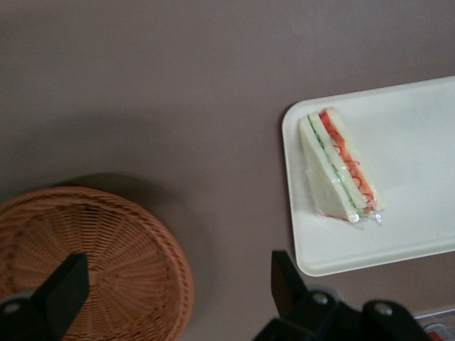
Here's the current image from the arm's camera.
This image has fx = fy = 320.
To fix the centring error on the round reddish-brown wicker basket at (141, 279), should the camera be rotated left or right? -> Left
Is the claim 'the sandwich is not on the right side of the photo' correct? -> No
